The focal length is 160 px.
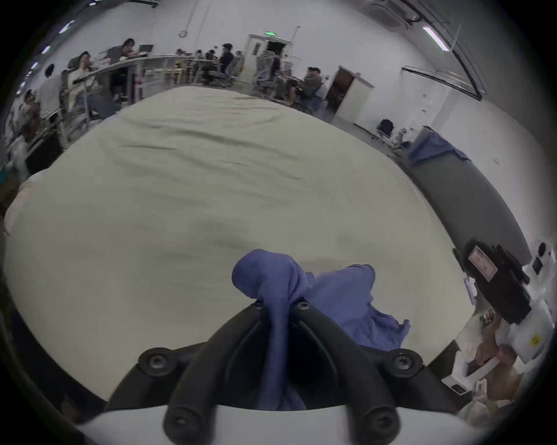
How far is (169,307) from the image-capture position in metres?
0.17

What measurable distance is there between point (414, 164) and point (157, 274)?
1.74 m

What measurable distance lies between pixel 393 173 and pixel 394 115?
781.6 centimetres

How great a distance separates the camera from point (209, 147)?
38.9cm

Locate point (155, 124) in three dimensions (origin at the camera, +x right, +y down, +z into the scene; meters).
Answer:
(-0.418, -0.332, 0.389)

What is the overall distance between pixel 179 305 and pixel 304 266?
0.20m

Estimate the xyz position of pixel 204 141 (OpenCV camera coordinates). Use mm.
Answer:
(-210, -229, 400)

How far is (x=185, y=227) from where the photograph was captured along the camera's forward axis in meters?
0.24

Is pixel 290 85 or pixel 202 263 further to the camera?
pixel 290 85

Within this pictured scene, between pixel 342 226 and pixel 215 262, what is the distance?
284 mm

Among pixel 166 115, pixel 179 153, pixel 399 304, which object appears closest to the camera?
pixel 399 304

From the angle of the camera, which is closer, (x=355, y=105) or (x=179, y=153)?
(x=179, y=153)

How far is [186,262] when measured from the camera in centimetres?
21.1

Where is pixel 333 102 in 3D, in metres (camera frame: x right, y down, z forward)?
(2.322, -5.102, 5.556)

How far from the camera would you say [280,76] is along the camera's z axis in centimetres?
265.8

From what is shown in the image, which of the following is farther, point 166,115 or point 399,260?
point 166,115

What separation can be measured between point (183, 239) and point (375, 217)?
503mm

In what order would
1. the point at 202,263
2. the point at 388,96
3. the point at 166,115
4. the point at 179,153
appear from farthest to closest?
the point at 388,96 → the point at 166,115 → the point at 179,153 → the point at 202,263

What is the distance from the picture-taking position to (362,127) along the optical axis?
241.53 inches

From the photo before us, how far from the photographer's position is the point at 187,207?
263mm

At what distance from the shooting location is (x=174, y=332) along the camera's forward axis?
150 millimetres

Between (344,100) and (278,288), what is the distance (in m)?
7.80

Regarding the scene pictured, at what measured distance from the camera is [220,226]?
265 mm
